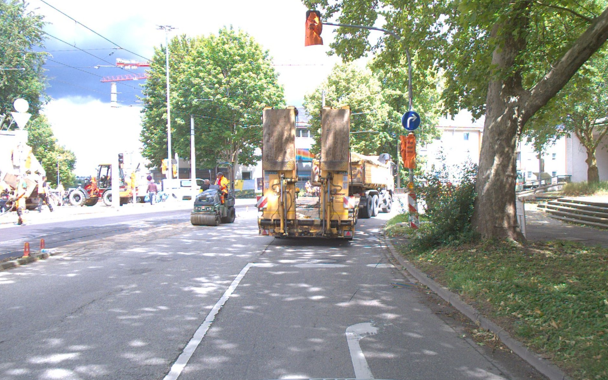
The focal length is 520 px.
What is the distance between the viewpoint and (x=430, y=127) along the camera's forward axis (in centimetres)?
6240

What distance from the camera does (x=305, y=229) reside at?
13375mm

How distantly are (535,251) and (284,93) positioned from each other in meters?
37.5

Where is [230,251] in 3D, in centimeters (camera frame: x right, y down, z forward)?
(-178, 142, 1263)

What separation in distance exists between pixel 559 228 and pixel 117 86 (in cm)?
2368

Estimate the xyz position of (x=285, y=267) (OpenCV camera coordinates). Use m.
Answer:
(-0.36, 1.44, 10.17)

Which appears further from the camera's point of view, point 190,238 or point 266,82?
point 266,82

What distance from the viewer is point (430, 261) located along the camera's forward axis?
959 centimetres

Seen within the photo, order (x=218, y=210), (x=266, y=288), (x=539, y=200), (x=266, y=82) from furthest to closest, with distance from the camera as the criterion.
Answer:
1. (x=266, y=82)
2. (x=539, y=200)
3. (x=218, y=210)
4. (x=266, y=288)

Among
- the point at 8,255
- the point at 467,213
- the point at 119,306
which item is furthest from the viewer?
the point at 8,255

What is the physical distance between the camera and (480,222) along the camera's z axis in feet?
33.7

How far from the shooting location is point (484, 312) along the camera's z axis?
238 inches

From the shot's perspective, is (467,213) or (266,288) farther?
(467,213)

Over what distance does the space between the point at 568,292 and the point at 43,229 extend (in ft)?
53.9

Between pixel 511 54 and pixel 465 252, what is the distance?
3.88 meters

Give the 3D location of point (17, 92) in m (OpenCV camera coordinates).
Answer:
(-26.07, -8.48, 47.51)

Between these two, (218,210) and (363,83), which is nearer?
(218,210)

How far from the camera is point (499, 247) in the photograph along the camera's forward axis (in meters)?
9.50

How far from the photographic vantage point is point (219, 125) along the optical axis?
144ft

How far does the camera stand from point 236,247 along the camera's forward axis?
527 inches

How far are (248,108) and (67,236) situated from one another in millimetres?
36798

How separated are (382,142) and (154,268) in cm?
5147

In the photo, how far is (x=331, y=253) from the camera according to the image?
1226cm
